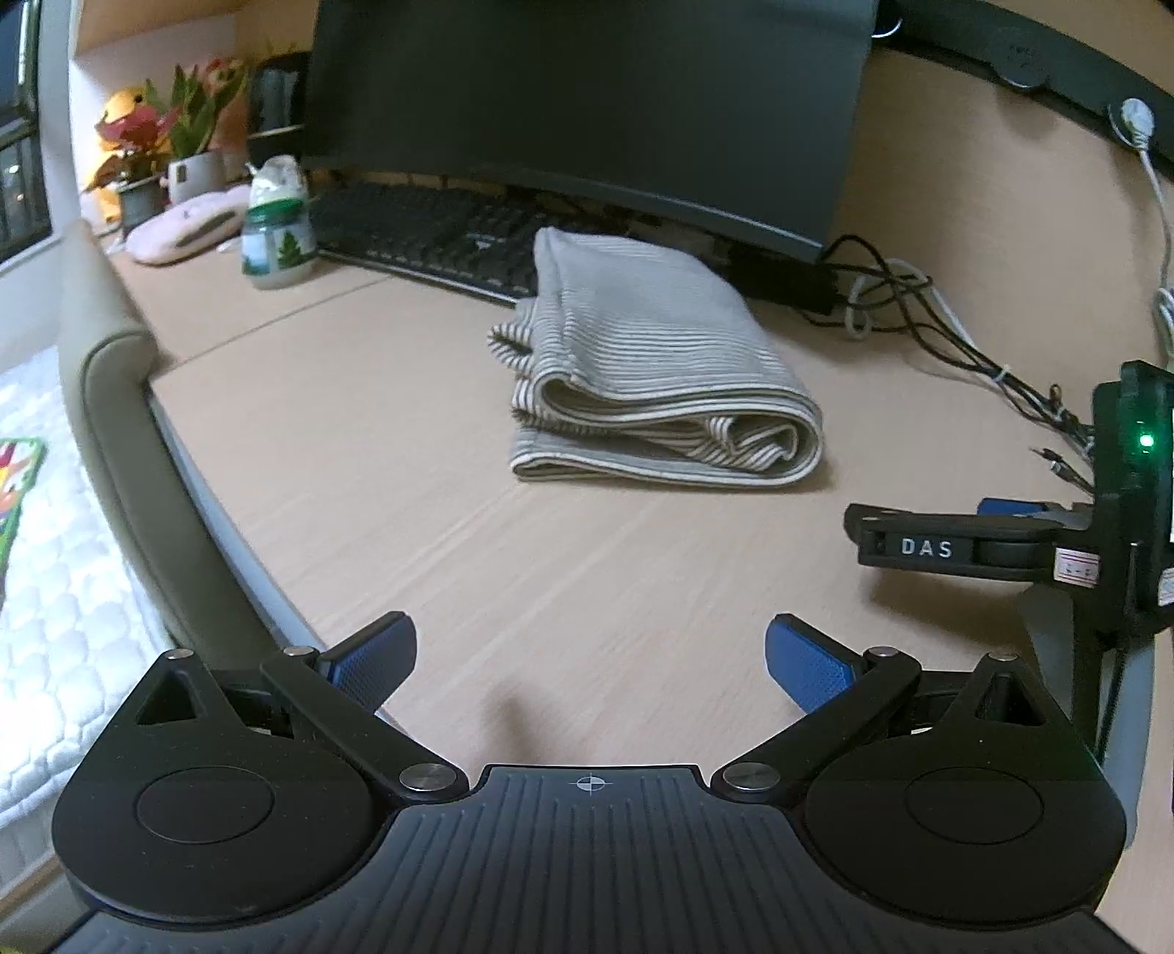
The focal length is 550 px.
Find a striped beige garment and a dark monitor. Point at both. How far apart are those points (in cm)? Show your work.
Striped beige garment: at (654, 368), depth ≈ 26.4 cm
Dark monitor: at (588, 111), depth ≈ 36.3 cm
Offset across the image ≈ 24.5 cm
Depth offset = 36.3 - 26.4 = 9.9 cm
Distance = sqrt(offset across the image^2 + depth offset^2) = sqrt(24.5^2 + 9.9^2) = 26.4 cm
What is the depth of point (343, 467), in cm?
26.9
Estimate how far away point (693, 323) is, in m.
0.29
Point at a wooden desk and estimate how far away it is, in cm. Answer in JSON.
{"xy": [382, 470], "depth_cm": 26.9}
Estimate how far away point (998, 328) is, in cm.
40.8
